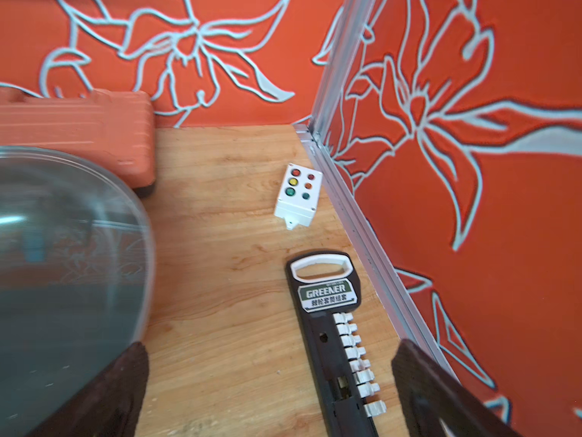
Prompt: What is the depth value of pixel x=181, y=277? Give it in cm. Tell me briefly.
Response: Approximately 30.8 centimetres.

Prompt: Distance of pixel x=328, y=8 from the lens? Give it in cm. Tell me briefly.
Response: Roughly 42.7 centimetres from the viewpoint.

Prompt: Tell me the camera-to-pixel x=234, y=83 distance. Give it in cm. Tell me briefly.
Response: Somewhere near 46.6 centimetres.

